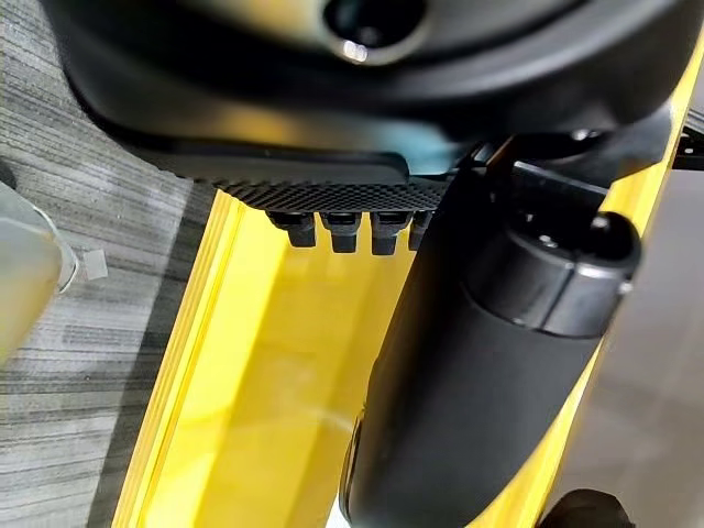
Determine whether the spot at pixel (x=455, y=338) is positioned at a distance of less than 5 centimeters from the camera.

no

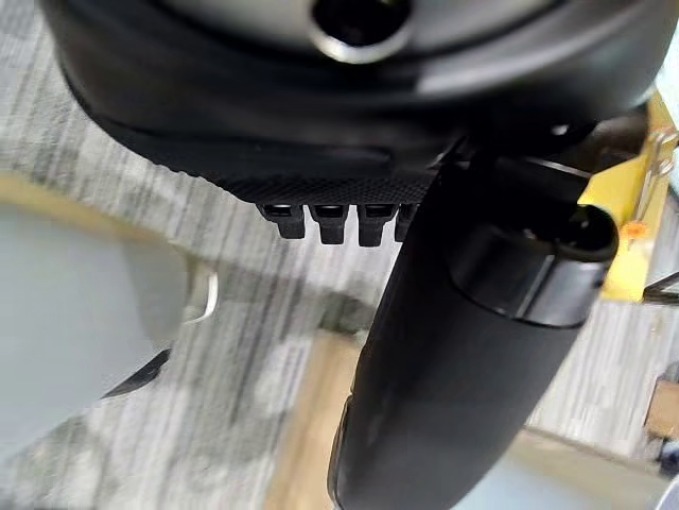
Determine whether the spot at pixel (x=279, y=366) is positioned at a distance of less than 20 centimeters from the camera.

no

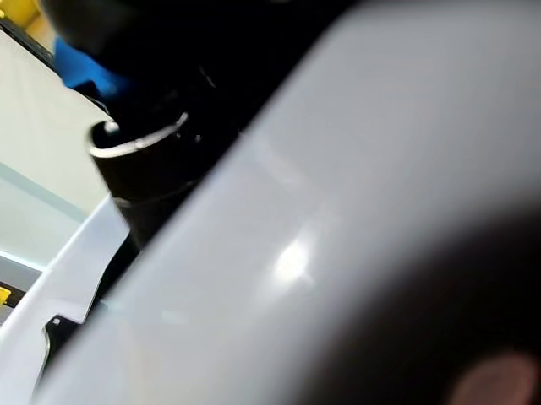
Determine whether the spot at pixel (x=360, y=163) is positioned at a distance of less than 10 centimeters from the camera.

yes

